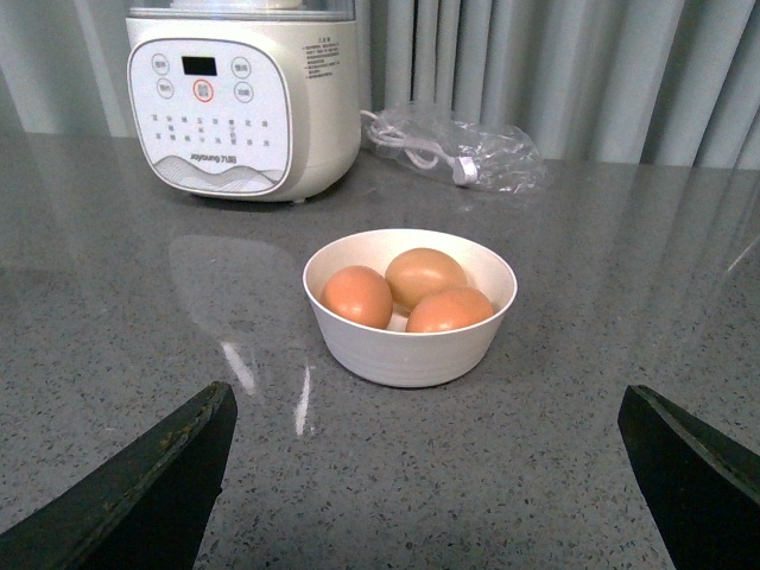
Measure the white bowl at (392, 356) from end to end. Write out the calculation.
Real size ≈ 10.3 cm
Endpoints: (312, 308), (507, 308)
Size in pixels = 507 - 312 = 195 px
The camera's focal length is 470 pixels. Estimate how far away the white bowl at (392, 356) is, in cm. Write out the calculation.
Depth = focal length · real size / size in pixels = 470 · 10.3 / 195 = 24.8 cm
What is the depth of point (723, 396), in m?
0.250
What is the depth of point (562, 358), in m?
0.275
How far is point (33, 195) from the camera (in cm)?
50.1
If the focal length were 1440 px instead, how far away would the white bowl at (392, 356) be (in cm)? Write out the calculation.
Depth = focal length · real size / size in pixels = 1440 · 10.3 / 195 = 76.1 cm
